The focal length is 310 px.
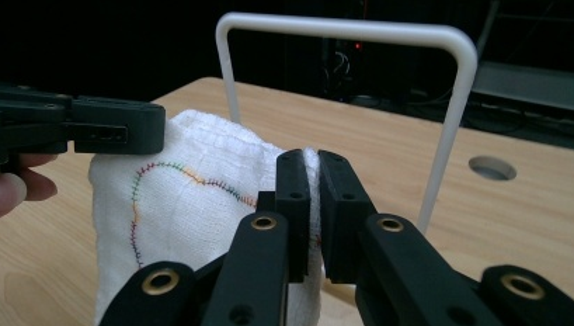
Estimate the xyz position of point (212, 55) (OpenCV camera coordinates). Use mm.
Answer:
(-363, -523, 1484)

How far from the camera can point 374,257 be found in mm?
64

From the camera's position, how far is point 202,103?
561 millimetres

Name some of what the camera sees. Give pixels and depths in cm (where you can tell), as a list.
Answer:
- hoop (352,28)
- cloth (184,201): 13.7 cm

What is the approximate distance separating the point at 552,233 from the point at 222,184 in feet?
1.035

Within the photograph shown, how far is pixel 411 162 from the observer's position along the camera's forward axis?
15.03 inches

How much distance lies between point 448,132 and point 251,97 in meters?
0.441

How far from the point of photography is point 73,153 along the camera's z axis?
437 millimetres

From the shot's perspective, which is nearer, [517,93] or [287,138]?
[287,138]

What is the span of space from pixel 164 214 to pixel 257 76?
1519 millimetres

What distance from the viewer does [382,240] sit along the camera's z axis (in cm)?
6.3

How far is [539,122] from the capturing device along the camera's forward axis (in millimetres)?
1679

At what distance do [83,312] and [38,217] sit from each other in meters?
0.157

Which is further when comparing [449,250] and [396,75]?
[396,75]

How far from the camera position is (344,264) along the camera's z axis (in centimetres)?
7.7

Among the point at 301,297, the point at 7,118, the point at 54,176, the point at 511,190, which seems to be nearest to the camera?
the point at 301,297

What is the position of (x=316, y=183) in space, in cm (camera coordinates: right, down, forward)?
(0.9, 0.6, 9.2)

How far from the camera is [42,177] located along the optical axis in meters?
0.168
